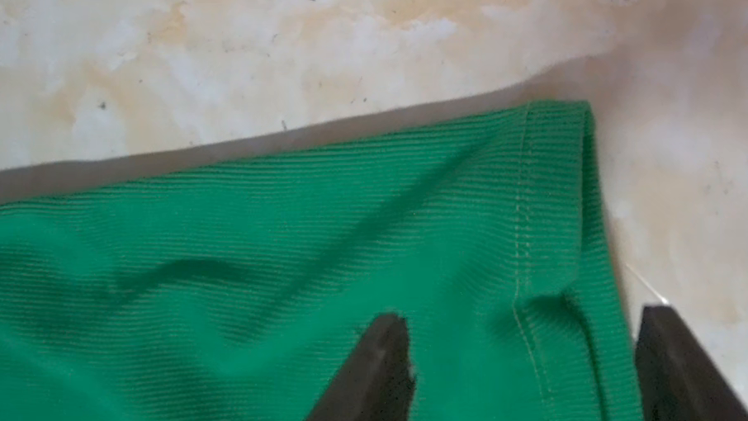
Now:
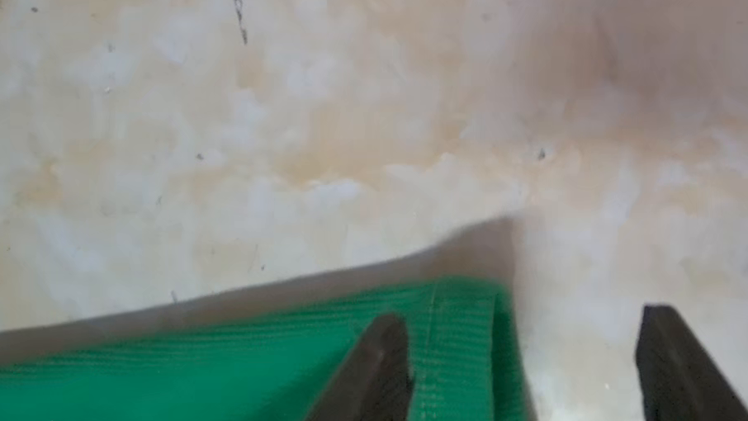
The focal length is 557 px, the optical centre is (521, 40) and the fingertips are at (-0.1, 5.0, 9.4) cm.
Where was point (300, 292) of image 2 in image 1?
[399, 121]
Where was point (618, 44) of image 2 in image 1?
out of view
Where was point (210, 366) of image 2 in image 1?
[317, 181]
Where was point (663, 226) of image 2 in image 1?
[744, 63]
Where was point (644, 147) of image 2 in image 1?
out of view
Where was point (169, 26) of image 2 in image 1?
out of view
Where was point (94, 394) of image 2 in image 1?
[213, 206]
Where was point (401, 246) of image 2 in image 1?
[493, 81]
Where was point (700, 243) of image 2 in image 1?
out of view
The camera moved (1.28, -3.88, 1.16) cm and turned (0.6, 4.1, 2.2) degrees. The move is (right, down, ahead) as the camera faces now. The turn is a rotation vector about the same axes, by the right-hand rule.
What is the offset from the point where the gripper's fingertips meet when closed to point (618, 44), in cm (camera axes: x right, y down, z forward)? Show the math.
In image 1: out of view, so can't triangulate
Depth ~ 14.2 cm
Right of the camera = (x - centre x) * depth / focal length = (618 - 521) * 14.2 / 557 = 2.5 cm
Down from the camera = (y - centre y) * depth / focal length = (44 - 40) * 14.2 / 557 = 0.1 cm
Offset = (right, down, depth) - fingertips = (2.5, 0.1, 14.2) - (-0.1, 5.0, 9.4) = (2.6, -4.9, 4.8) cm
Between the fingers? no
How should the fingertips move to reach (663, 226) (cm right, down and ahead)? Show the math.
In image 1: (744, 63)
Lens distortion: small
Corrected for the turn = (744, 63) rotated by (-0.6, -4.1, -2.2) degrees = (700, 61)
Parallax in y = 61 - 226 = -165 px
Pixels from centre = 61 - 40 = 21 px
Depth = (focal length * move down - pixels from centre * move ahead) / parallax = (557 * (-3.88) - 21 * 1.16) / (-165) = (-2161.16 - 24.36) / (-165) = -2185.52 / (-165) = 13.2 cm
Right of the camera ~ 3.4 cm
Down from the camera ~ 4.1 cm
Offset = (right, down, depth) - fingertips = (3.4, 4.1, 13.2) - (-0.1, 5.0, 9.4) = (3.5, -0.9, 3.8) cm
Between the fingers? no
